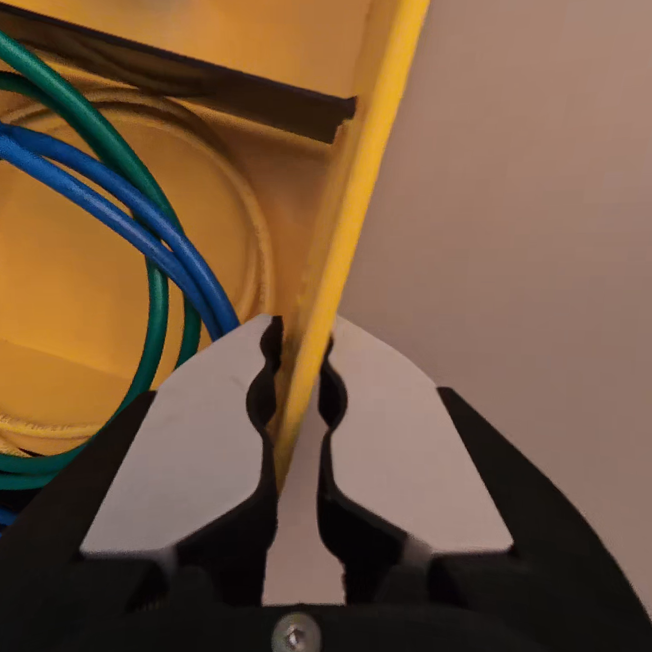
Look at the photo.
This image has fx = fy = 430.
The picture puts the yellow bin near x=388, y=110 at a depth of 3.3 inches.
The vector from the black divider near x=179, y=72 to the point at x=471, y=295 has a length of 5.5 inches.
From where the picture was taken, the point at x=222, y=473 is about 2.9 inches away.
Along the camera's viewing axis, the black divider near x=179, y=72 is 4.6 inches out.
